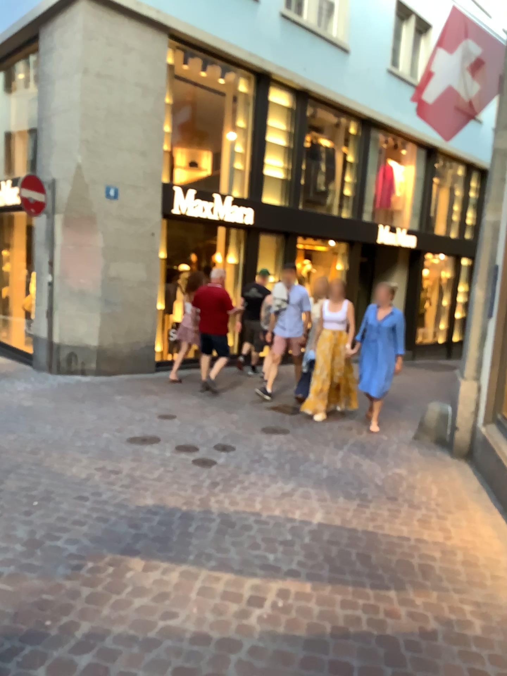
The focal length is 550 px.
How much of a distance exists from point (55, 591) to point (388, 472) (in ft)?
9.04

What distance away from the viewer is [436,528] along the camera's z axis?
10.8ft

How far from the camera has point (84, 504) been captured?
10.6 ft

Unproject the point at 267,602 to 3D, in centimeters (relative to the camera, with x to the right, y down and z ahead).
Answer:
(6, 116, 236)

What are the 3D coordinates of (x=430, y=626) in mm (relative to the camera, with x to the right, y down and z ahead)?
(726, 1204, 2254)

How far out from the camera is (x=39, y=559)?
256 centimetres

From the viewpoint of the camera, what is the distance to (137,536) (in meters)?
2.90

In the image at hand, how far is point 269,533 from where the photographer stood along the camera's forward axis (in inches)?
120

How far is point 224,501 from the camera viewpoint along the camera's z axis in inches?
137

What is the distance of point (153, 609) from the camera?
7.33 ft

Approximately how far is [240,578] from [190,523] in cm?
65

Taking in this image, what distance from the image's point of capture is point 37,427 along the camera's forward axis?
480 centimetres

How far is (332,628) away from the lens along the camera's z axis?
219 cm

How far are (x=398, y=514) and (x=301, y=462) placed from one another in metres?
1.14

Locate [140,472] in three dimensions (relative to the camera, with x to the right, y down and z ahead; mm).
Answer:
(-791, 999, 3885)
